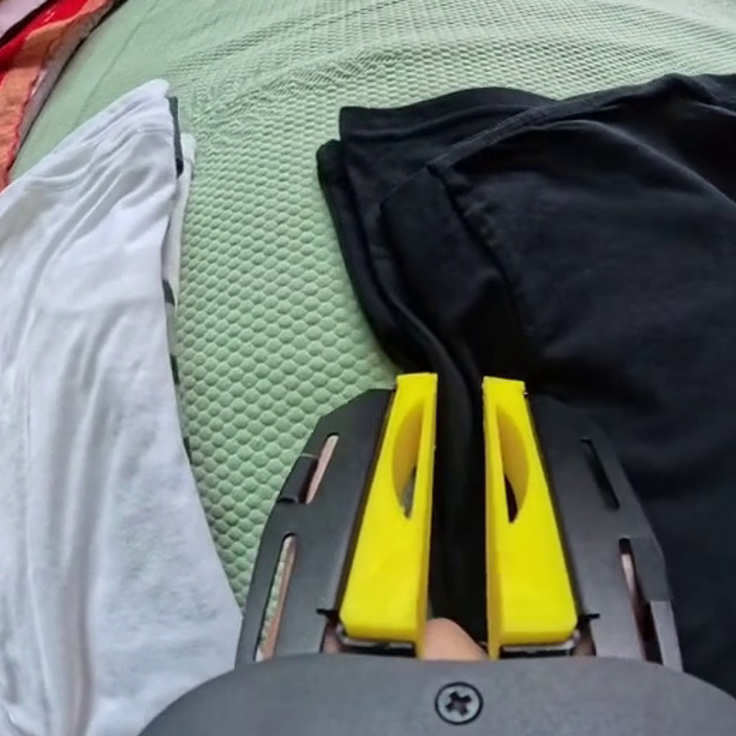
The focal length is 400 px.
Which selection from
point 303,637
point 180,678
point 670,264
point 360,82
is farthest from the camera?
point 360,82

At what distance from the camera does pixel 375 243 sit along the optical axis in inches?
7.56

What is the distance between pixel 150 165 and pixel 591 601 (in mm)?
248

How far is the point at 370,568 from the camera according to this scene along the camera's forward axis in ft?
0.259

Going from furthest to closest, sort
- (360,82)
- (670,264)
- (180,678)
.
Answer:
(360,82) > (670,264) > (180,678)

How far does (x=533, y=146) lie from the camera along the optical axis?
0.212m

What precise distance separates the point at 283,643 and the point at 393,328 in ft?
0.485

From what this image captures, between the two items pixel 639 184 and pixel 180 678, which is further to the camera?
pixel 639 184

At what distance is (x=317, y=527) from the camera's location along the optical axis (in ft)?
0.291

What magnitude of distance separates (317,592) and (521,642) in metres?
0.043

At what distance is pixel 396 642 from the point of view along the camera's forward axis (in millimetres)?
67

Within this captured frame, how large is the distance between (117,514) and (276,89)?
282 mm

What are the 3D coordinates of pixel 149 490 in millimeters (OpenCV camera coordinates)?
(-93, 47, 149)

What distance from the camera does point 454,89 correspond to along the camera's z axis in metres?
0.229

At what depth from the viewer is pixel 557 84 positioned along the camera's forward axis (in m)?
0.222

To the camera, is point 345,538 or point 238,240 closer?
point 345,538

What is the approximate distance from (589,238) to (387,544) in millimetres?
196

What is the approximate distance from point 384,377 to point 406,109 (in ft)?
0.615

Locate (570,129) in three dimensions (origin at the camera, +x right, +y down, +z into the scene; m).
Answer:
(0.117, -0.155, 0.203)

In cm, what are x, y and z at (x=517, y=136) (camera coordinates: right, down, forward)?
(8.5, -14.7, 21.3)

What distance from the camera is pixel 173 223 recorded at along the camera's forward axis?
0.212 meters

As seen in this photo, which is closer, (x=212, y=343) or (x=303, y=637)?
(x=303, y=637)

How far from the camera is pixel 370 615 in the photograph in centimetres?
7.0
